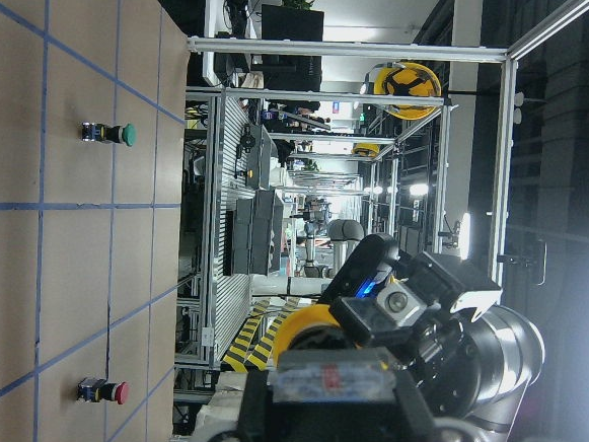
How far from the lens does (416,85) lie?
2.299 m

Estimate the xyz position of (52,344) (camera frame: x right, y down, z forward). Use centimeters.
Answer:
(-36.5, 18.6, 71.2)

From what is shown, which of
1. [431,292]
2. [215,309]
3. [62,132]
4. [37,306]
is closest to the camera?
[431,292]

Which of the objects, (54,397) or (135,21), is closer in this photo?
(54,397)

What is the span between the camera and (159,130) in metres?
1.158

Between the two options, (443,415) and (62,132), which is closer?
(443,415)

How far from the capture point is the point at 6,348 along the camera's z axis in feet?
1.986

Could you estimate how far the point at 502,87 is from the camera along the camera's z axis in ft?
4.372

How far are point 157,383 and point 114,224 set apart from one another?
526 millimetres

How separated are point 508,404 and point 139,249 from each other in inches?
34.44

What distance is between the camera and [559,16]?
1071 mm

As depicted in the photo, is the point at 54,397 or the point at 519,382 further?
the point at 54,397

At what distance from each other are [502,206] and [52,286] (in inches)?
45.61

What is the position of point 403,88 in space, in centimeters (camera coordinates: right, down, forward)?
(53.2, -64.3, 231.1)

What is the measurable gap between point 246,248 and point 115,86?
1.447m

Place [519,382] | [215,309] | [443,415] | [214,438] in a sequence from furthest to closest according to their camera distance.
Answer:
[215,309], [519,382], [443,415], [214,438]

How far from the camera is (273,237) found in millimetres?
2359

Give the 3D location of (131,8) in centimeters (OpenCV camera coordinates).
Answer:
(-32.5, -42.4, 94.8)

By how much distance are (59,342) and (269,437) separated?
27.88 inches

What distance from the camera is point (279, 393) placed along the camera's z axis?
13.9 centimetres

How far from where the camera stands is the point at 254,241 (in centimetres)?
228.6

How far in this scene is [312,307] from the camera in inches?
11.42

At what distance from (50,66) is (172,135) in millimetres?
588
